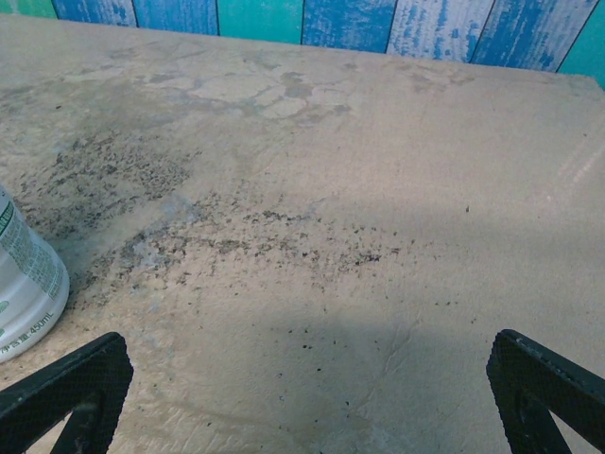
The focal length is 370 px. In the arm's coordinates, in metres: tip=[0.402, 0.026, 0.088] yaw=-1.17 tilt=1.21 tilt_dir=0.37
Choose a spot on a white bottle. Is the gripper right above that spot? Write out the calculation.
White bottle: pixel (24, 284)
Where the gripper would land: (293, 431)
Error right in the picture ≈ -0.116 m
Error up in the picture ≈ 0.044 m
Picture right, in the arm's axes = (cos(yaw), sin(yaw)) = (cos(-1.17), sin(-1.17)) = (0.390, -0.921)
Picture up, in the arm's axes = (-sin(yaw), cos(yaw)) = (0.921, 0.390)
Move = error right * picture right + error up * picture up = -0.116 * (0.390, -0.921) + 0.044 * (0.921, 0.390) = (-0.005, 0.124) m
New position = tip + move = (0.402, 0.026) + (-0.005, 0.124) = (0.397, 0.150) m
Distance to move = sqrt((-0.005)^2 + 0.124^2) = 0.124 m
Lined up (within 0.02 m)? 0.124 >= 0.02, so no
